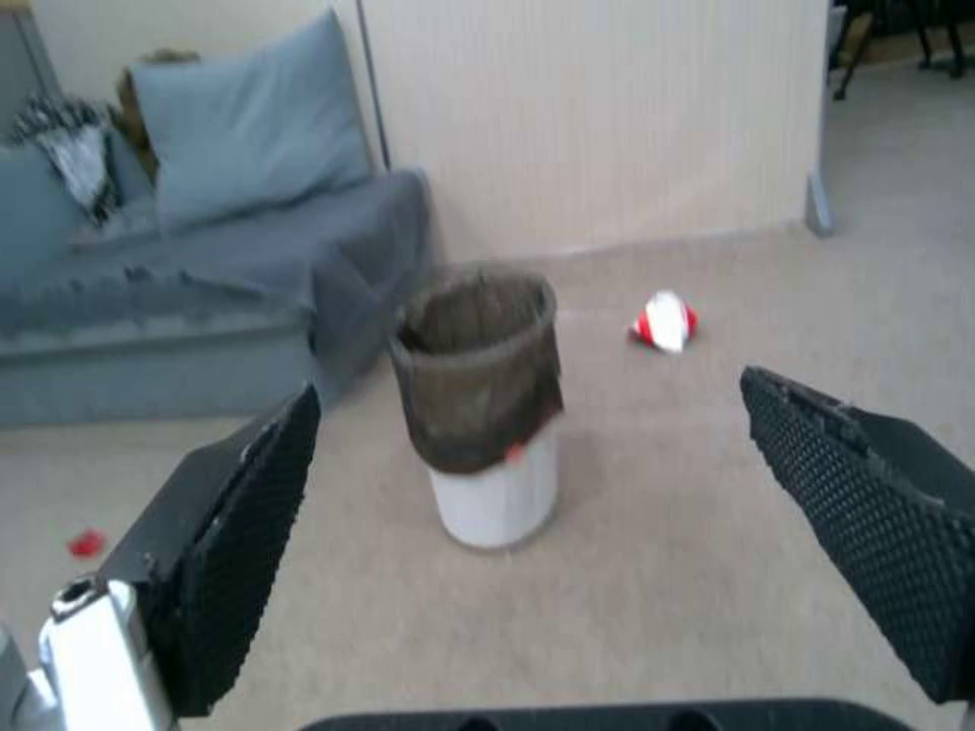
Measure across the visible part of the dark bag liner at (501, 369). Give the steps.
Actual size ≈ 20.8 cm
Edge pixels: (397, 377), (559, 366)
Apparent size = sqrt((559 - 397)^2 + (377 - 366)^2) = 162 px
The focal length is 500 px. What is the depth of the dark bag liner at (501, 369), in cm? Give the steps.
Depth = focal length * actual size / apparent size = 500 * 20.8 / 162 = 64.2 cm
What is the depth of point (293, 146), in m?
1.457
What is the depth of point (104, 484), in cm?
104.6
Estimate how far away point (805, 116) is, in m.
1.361
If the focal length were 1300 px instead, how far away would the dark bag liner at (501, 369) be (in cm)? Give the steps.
Depth = focal length * actual size / apparent size = 1300 * 20.8 / 162 = 166.9 cm
